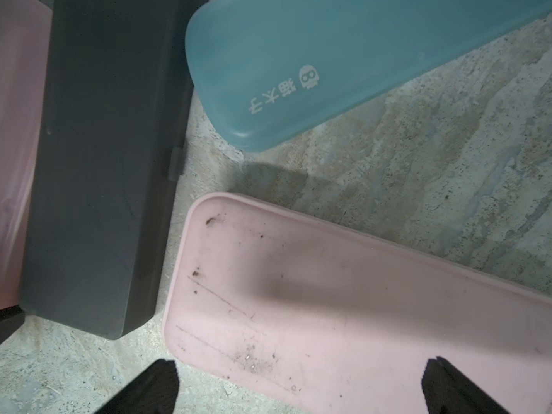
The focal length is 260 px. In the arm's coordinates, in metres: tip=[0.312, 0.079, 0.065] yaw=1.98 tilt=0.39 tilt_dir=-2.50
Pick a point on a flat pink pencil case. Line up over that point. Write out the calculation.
Flat pink pencil case: at (359, 317)
Going straight down, the gripper lands at: (298, 332)
Error right in the picture ≈ 0.029 m
Error up in the picture ≈ 0.008 m
Picture right, in the arm's axes = (cos(yaw), sin(yaw)) = (cos(1.98), sin(1.98)) = (-0.398, 0.917)
Picture up, in the arm's axes = (-sin(yaw), cos(yaw)) = (-0.917, -0.398)
Move = error right × picture right + error up × picture up = 0.029 × (-0.398, 0.917) + 0.008 × (-0.917, -0.398) = (-0.019, 0.023) m
Goal = tip + move = (0.312, 0.079) + (-0.019, 0.023) = (0.293, 0.102) m
Distance to move = √((-0.019)² + 0.023²) = 0.030 m
Lined up before the move (within 0.02 m)? 0.030 ≥ 0.02, so no
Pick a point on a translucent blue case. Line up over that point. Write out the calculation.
Translucent blue case: at (319, 56)
Going straight down, the gripper lands at: (298, 332)
Error right in the picture ≈ 0.008 m
Error up in the picture ≈ 0.126 m
Picture right, in the arm's axes = (cos(yaw), sin(yaw)) = (cos(1.98), sin(1.98)) = (-0.398, 0.917)
Picture up, in the arm's axes = (-sin(yaw), cos(yaw)) = (-0.917, -0.398)
Move = error right × picture right + error up × picture up = 0.008 × (-0.398, 0.917) + 0.126 × (-0.917, -0.398) = (-0.119, -0.043) m
Goal = tip + move = (0.312, 0.079) + (-0.119, -0.043) = (0.193, 0.036) m
Distance to move = √((-0.119)² + (-0.043)²) = 0.127 m
Lined up before the move (within 0.02 m)? 0.127 ≥ 0.02, so no
